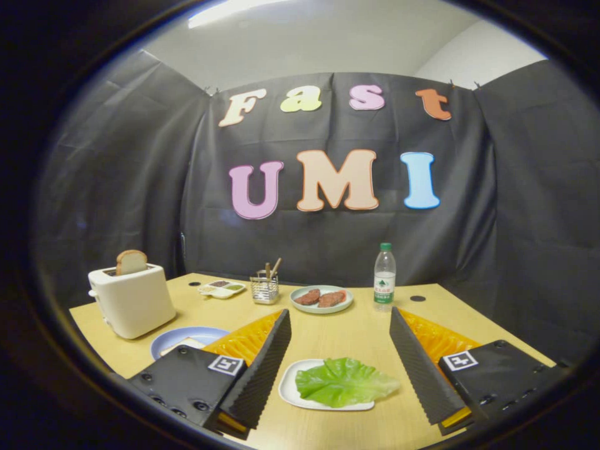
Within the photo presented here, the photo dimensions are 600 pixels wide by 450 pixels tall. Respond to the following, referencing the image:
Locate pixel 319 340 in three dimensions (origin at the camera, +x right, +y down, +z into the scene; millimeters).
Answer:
(30, 310, 408)

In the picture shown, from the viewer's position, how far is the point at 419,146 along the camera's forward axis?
830 millimetres

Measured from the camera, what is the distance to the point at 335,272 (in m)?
0.92

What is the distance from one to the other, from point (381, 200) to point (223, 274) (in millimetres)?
925

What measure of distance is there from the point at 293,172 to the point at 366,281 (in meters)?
0.70

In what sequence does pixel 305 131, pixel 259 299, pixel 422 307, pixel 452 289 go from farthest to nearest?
pixel 305 131 > pixel 452 289 > pixel 259 299 > pixel 422 307

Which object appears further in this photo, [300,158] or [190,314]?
[300,158]

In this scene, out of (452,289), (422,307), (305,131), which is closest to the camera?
(422,307)

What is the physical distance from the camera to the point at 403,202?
0.85 metres

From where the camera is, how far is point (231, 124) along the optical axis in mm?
1091

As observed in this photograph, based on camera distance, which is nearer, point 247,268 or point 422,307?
point 422,307

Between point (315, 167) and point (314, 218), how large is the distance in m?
0.28

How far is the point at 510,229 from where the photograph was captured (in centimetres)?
56.4

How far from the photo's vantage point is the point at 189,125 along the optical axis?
1016 millimetres

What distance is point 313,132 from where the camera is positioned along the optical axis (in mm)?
967

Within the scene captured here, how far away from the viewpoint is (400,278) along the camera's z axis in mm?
805

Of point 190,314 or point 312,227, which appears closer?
point 190,314

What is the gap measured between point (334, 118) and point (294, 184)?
468mm

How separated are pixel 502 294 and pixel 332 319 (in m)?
0.83

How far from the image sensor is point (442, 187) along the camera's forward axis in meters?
0.79

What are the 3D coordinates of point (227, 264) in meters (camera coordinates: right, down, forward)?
(-0.403, 0.237, 1.050)

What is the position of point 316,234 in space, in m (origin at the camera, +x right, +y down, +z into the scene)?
(0.076, 0.051, 0.951)

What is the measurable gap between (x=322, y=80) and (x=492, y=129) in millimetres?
1077
